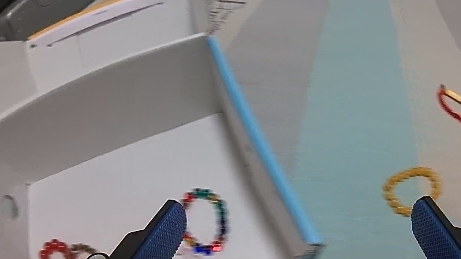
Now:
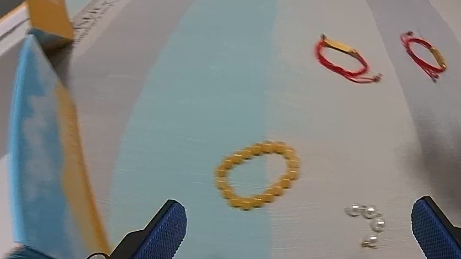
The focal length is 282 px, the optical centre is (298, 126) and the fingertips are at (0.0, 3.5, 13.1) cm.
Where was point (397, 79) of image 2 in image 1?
out of view
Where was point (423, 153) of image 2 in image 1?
out of view
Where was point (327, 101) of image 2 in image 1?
[452, 140]
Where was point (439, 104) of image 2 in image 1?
out of view
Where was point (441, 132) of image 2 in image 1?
out of view
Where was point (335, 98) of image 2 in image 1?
[457, 139]
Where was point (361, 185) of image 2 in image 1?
out of view
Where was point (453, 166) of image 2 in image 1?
out of view
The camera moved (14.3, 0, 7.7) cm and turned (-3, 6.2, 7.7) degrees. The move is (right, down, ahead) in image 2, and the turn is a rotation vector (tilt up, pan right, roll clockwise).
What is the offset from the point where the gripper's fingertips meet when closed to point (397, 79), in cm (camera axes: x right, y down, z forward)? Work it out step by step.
In image 1: out of view, so can't triangulate
Depth: about 31.8 cm
Right of the camera: about 11.9 cm
Down from the camera: about -5.6 cm
From the fingertips = (right, down, depth) - fingertips = (11.9, -5.6, 31.8) - (0.0, 3.5, 13.1) = (11.9, -9.1, 18.7) cm
Would closing now pinch that exact spot? no
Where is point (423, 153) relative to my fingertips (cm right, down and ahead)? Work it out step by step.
In image 1: out of view, so can't triangulate
Depth: about 25.9 cm
Right of the camera: about 12.4 cm
Down from the camera: about 2.6 cm
From the fingertips = (right, down, depth) - fingertips = (12.4, 2.6, 25.9) - (0.0, 3.5, 13.1) = (12.4, -0.9, 12.8) cm
Would closing now pinch that exact spot? no
